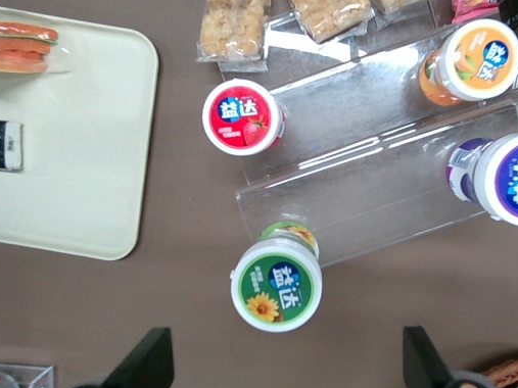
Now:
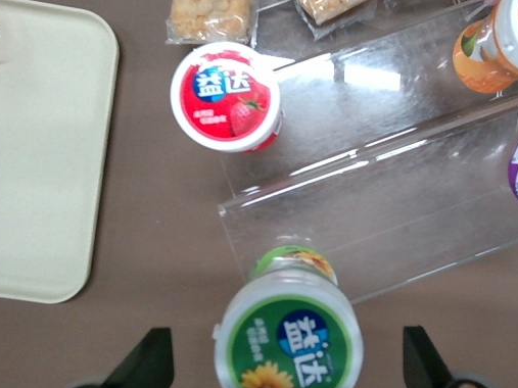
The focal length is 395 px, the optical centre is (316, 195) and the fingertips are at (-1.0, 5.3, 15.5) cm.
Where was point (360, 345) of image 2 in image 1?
[319, 285]
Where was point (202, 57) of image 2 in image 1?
[224, 90]
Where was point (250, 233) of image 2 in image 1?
[258, 212]
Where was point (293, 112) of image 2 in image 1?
[294, 119]
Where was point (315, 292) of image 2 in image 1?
[292, 252]
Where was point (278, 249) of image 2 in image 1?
[277, 224]
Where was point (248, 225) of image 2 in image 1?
[256, 206]
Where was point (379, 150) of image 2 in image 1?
[352, 154]
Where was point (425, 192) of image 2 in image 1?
[385, 185]
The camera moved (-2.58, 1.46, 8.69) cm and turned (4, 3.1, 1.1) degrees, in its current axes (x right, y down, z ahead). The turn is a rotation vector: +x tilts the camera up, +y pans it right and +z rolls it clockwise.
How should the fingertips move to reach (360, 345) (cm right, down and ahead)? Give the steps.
Same point in image 1: (319, 285)
Lens distortion: small
With the camera's turn undone = (319, 285) rotated by (-4, -3.1, -1.1) degrees = (299, 315)
Shift in x = 299 - 360 = -61 px
Pixels from centre = 299 - 316 = -17 px
Depth = (focal length * move right - pixels from centre * move ahead) / shift = (395 * (-2.58) - (-17) * 8.69) / (-61) = (-1019.1 - (-147.73)) / (-61) = -871.37 / (-61) = 14.3 cm
Right of the camera = (x - centre x) * depth / focal length = (360 - 316) * 14.3 / 395 = 1.6 cm
Down from the camera = (y - centre y) * depth / focal length = (345 - 195) * 14.3 / 395 = 5.4 cm
Offset = (right, down, depth) - fingertips = (1.6, 5.4, 14.3) - (-1.0, 5.3, 15.5) = (2.6, 0.1, -1.2) cm
Would closing now pinch that exact spot? maybe
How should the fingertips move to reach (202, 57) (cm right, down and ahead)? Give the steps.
Same point in image 1: (224, 90)
Lens distortion: small
With the camera's turn undone = (224, 90) rotated by (-4, -3.1, -1.1) degrees = (201, 120)
Shift in y = 120 - 57 = 63 px
Pixels from centre = 120 - 195 = -75 px
Depth = (focal length * move down - pixels from centre * move ahead) / shift = (395 * 1.46 - (-75) * 8.69) / 63 = (576.7 - (-651.75)) / 63 = 1228.45 / 63 = 19.5 cm
Right of the camera = (x - centre x) * depth / focal length = (202 - 316) * 19.5 / 395 = -5.6 cm
Down from the camera = (y - centre y) * depth / focal length = (57 - 195) * 19.5 / 395 = -6.8 cm
Offset = (right, down, depth) - fingertips = (-5.6, -6.8, 19.5) - (-1.0, 5.3, 15.5) = (-4.6, -12.1, 4.0) cm
Would closing now pinch that exact spot? no
